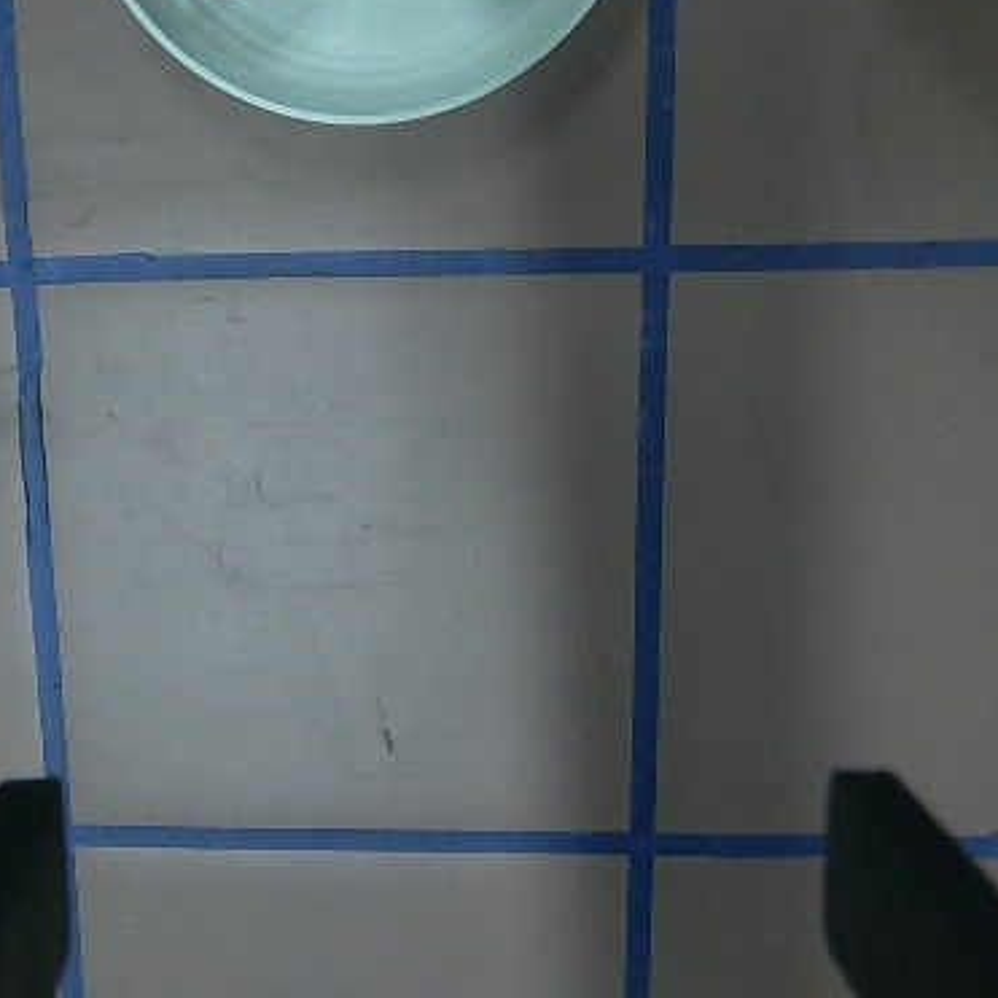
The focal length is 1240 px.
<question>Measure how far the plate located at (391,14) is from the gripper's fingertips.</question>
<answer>341 millimetres</answer>
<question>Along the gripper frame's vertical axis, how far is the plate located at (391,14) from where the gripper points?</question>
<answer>up 150 millimetres</answer>
